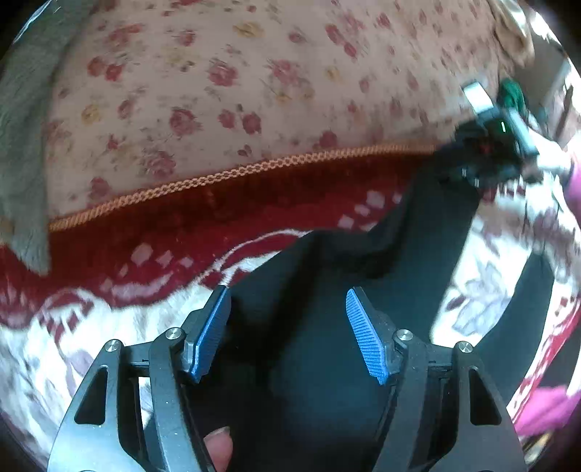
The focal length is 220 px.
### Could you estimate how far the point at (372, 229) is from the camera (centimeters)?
Depth: 21.3 cm.

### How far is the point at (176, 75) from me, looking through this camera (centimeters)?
I'd estimate 14.6 cm.

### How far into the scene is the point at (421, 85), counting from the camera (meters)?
Maybe 0.232 m.

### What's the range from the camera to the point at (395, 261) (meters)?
Its depth is about 0.189 m.

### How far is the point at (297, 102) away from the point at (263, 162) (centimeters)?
It's about 7.4 cm.

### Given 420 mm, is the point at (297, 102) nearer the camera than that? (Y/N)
Y

